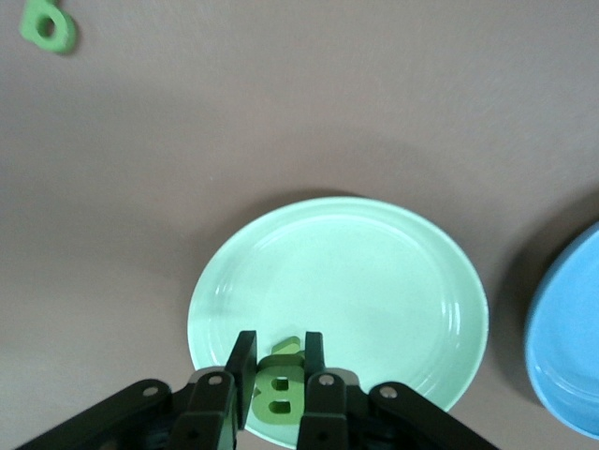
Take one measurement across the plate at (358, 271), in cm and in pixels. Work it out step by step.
True size ≈ 18.2 cm
Opposite edges: (204, 270), (487, 318)
Size in the image = sqrt((487 - 204)^2 + (318 - 270)^2) = 287 px
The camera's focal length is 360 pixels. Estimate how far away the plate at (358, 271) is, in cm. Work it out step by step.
Depth = focal length * true size / size in the image = 360 * 18.2 / 287 = 22.8 cm
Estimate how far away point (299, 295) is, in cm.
25.3
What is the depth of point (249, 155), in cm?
22.9
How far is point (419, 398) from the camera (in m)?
0.108
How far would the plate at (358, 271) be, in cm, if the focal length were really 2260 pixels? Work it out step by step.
Depth = focal length * true size / size in the image = 2260 * 18.2 / 287 = 143.3 cm
